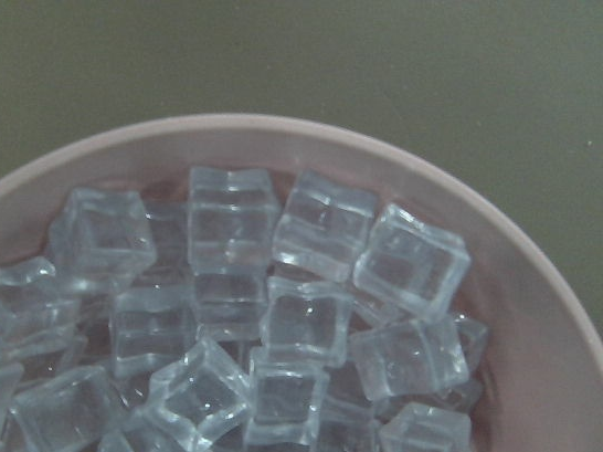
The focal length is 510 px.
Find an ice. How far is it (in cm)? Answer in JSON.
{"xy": [324, 223], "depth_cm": 14.2}
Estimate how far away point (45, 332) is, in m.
0.142
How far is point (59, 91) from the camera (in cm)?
21.2
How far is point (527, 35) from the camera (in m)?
0.227
